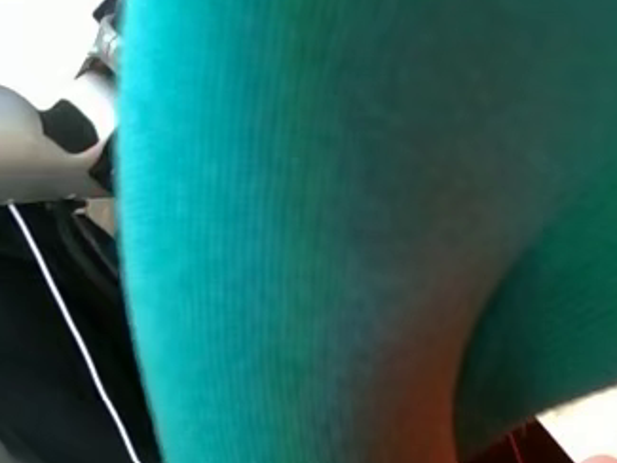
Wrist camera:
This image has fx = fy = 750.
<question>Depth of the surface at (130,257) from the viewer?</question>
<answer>0.052 metres</answer>
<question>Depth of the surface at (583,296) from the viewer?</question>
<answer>0.059 metres</answer>
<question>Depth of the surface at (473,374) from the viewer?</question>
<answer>0.059 metres</answer>
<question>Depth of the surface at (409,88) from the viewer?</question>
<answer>0.051 metres</answer>
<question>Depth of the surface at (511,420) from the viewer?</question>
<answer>0.061 metres</answer>
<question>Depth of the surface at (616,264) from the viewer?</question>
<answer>0.058 metres</answer>
